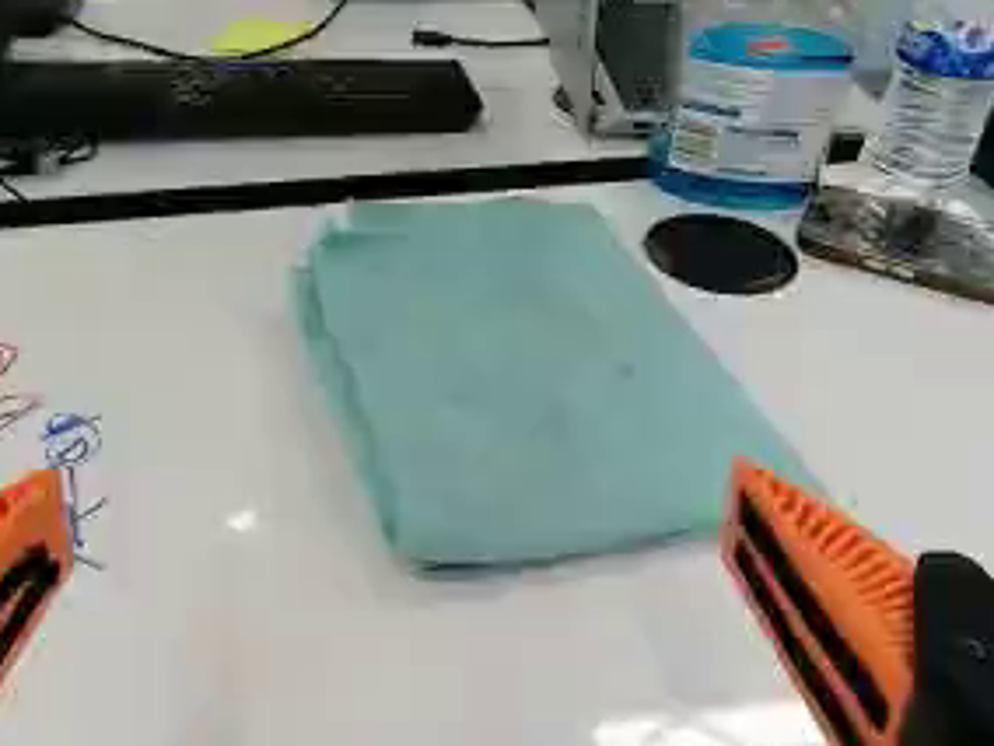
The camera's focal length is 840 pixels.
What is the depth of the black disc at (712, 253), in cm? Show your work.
Real size ~ 8.8 cm
Endpoints: (649, 253), (792, 253)
Size in the image = 792 - 649 = 143 px
Depth = focal length * real size / size in the image = 840 * 8.8 / 143 = 51.7 cm
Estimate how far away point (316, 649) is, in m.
0.306
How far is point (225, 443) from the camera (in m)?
0.390
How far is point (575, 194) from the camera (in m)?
0.578
